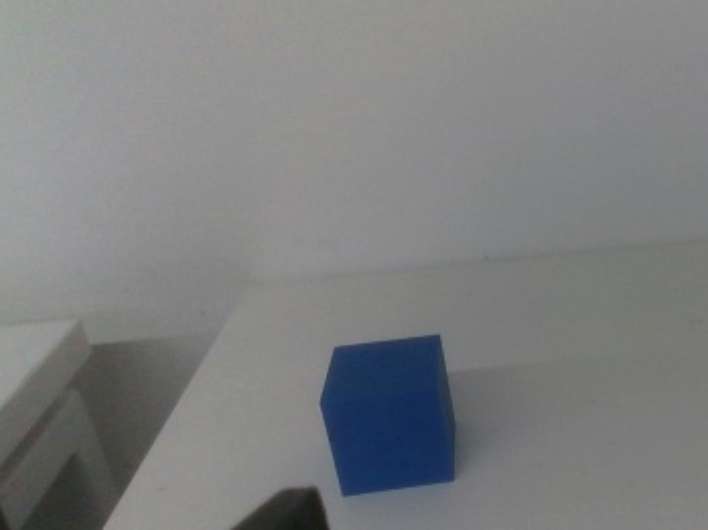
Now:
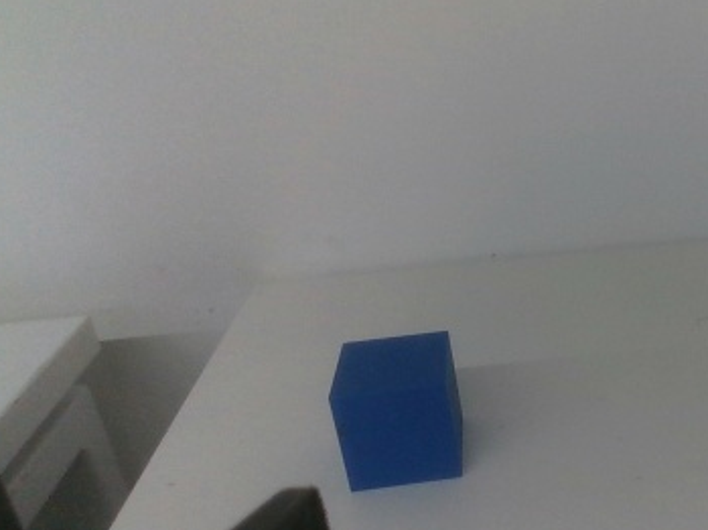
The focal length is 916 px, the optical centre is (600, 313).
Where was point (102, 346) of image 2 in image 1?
[93, 350]
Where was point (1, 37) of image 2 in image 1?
out of view
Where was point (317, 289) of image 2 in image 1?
[310, 292]
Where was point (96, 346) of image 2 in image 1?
[87, 350]
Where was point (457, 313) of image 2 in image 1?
[449, 317]
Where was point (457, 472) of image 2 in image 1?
[449, 476]
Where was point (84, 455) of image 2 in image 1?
[75, 460]
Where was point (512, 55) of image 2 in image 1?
[505, 57]
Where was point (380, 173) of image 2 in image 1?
[373, 175]
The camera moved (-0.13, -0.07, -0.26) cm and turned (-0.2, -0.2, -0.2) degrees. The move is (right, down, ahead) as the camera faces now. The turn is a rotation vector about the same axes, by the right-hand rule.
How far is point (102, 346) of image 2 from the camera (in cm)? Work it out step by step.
Match in image 1: (93, 350)
Lens distortion: small
Corrected for the turn = (93, 350) rotated by (0.2, 0.2, 0.2) degrees = (97, 345)
Shift in x = 97 - 102 = -5 px, too small to triangulate
Depth by eye ≈ 66.6 cm
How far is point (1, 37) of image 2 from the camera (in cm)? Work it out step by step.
Match in image 1: out of view, so can't triangulate
Depth by eye ≈ 56.5 cm
